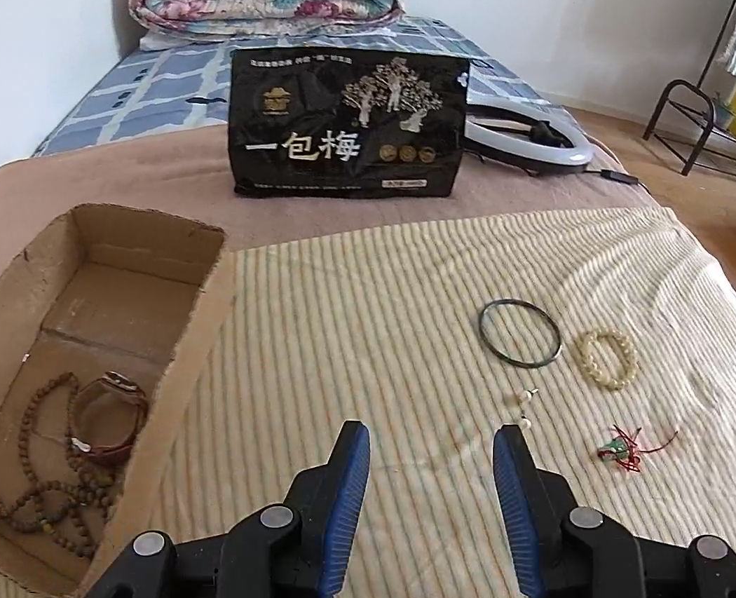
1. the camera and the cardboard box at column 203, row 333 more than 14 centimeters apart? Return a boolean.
True
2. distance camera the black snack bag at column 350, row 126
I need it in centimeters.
Approx. 40 centimeters
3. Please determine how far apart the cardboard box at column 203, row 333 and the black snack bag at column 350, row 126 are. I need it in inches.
Approx. 10 inches
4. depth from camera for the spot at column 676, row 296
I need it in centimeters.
Approx. 38 centimeters
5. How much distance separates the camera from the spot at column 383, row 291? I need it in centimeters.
Approx. 35 centimeters
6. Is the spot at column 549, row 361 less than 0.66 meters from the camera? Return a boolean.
True
